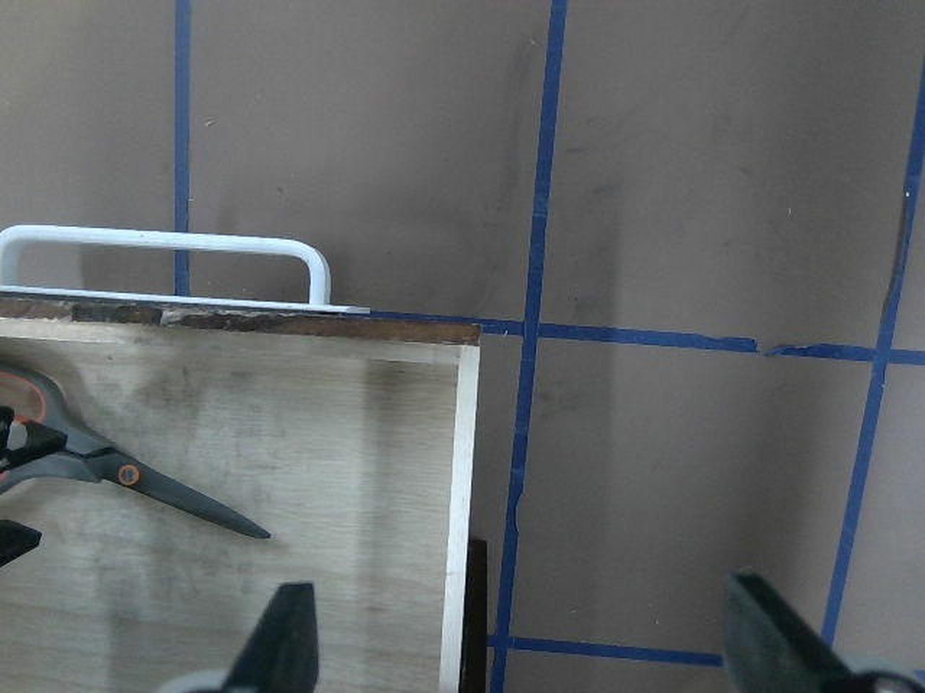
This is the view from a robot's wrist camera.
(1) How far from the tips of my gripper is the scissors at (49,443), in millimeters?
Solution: About 266 mm.
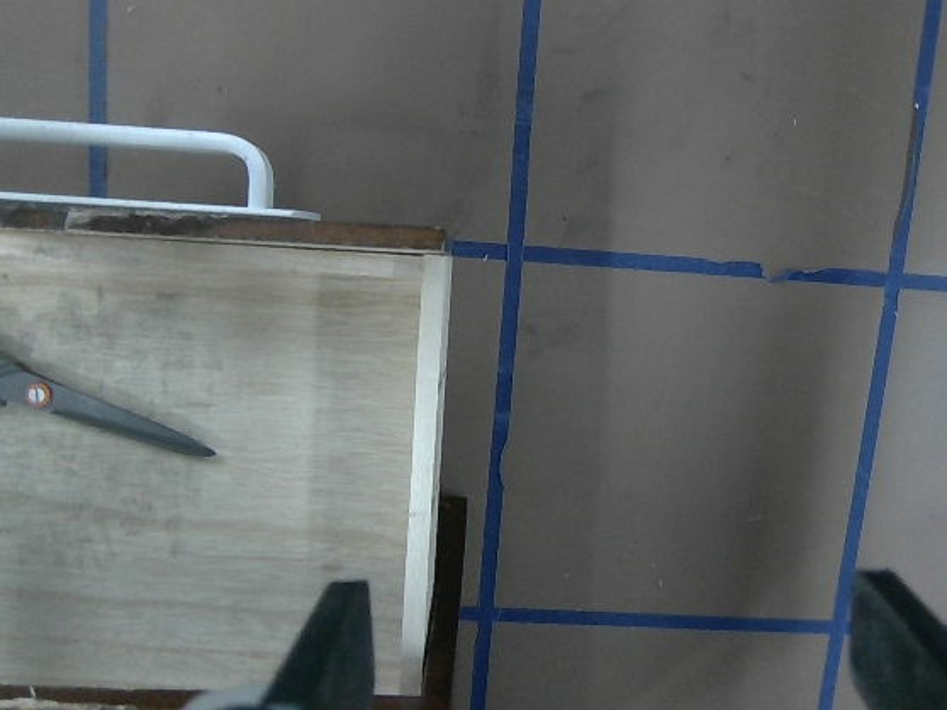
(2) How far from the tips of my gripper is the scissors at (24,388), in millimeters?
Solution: About 305 mm.
